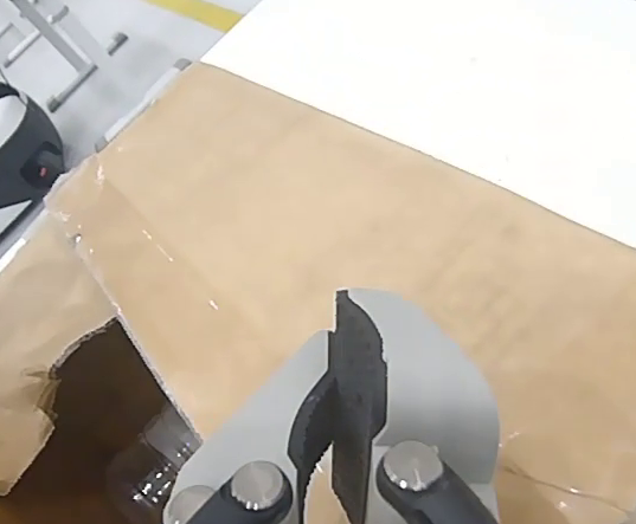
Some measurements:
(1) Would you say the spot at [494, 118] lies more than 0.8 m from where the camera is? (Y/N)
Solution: N
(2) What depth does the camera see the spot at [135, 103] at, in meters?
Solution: 2.246 m
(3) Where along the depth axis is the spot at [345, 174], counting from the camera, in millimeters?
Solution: 209 mm
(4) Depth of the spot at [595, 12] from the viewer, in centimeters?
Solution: 43.3 cm
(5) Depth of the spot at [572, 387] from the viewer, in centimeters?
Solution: 12.3 cm
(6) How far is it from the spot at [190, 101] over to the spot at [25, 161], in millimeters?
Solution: 2031 mm
